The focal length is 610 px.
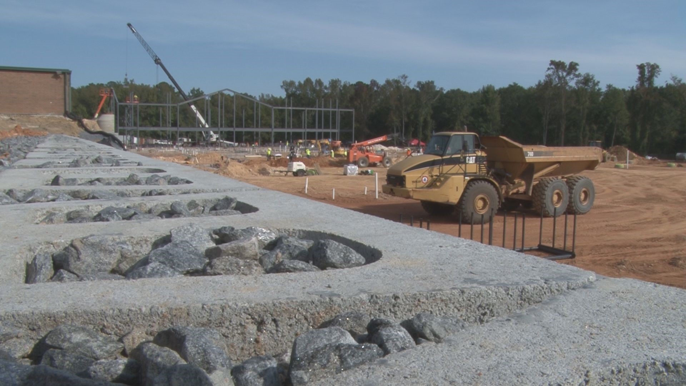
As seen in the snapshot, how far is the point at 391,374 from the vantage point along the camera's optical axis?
234 centimetres

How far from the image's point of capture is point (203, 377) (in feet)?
7.74

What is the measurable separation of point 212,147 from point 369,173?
1564 inches

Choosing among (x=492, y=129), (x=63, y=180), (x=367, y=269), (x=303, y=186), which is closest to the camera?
(x=367, y=269)

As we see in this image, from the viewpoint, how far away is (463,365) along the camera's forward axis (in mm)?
2404

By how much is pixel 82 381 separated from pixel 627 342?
2237mm

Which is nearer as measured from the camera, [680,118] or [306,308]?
[306,308]

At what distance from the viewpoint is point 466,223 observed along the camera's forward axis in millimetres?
14633

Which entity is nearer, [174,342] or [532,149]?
[174,342]

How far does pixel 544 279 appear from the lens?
3.35m

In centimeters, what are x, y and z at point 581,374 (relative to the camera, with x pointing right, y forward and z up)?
(92, 235, -70)

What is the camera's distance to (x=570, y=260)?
1038 centimetres

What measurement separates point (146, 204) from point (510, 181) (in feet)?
35.8

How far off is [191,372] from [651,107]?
67493 millimetres

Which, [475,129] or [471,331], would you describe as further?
[475,129]

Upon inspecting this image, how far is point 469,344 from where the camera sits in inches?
103

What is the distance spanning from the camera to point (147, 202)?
6938 mm

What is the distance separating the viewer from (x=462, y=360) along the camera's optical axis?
2445 millimetres

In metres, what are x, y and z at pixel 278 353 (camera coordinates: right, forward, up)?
(-0.31, 2.93, -0.77)

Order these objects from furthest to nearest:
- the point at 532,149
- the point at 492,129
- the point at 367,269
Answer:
the point at 492,129 → the point at 532,149 → the point at 367,269

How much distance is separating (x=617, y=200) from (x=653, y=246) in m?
9.04

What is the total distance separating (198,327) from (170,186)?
626 cm

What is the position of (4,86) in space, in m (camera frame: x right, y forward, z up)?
(-29.10, 52.41, 9.17)
